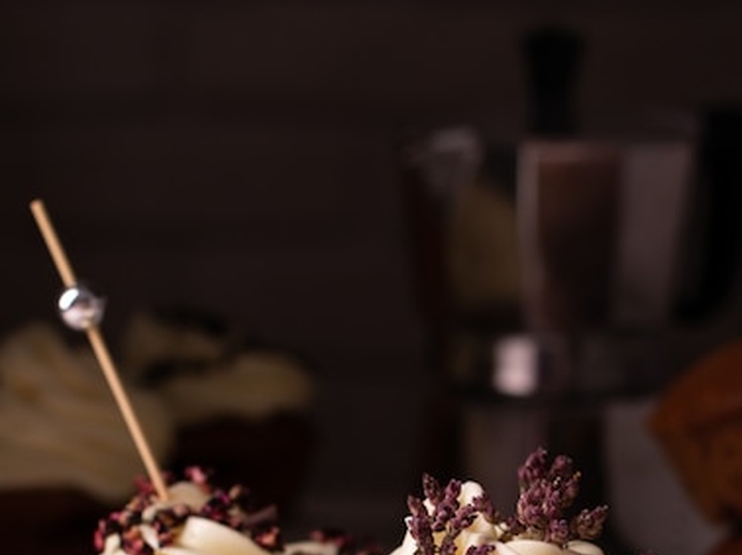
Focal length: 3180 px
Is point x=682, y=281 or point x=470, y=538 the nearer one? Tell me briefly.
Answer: Point x=470, y=538, I think.
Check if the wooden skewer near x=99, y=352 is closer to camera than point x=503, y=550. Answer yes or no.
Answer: no
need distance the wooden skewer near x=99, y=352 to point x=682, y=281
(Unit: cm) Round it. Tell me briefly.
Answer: Close to 29cm.
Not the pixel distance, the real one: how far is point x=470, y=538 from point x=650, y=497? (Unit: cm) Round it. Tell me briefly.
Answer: Close to 36cm.
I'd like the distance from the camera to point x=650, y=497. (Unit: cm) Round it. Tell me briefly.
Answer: It's roughly 95cm from the lens.
